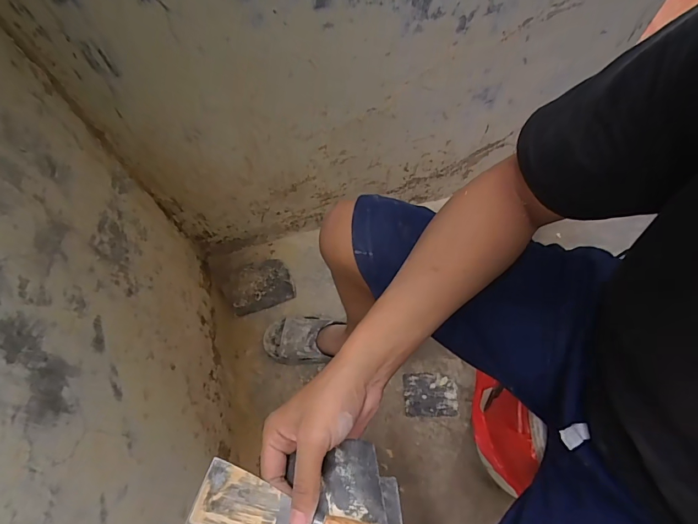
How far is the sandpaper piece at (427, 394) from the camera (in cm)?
88.3
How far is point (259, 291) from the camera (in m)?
0.976
